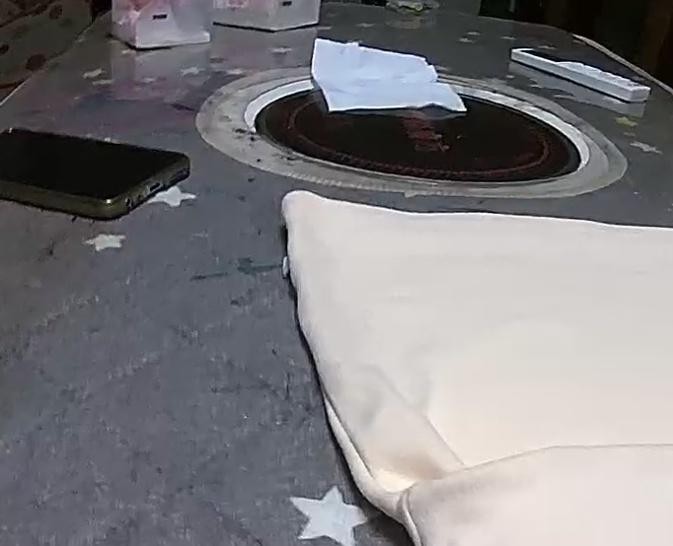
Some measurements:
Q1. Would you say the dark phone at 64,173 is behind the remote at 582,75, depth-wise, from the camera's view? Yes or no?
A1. no

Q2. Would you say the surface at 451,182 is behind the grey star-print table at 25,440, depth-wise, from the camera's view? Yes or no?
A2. yes

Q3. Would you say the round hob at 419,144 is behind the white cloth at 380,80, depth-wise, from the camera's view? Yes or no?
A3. no

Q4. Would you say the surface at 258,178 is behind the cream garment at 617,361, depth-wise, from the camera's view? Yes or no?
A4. yes

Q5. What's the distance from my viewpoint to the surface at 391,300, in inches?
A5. approx. 11.5 in

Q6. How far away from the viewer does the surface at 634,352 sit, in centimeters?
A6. approx. 27.6 cm

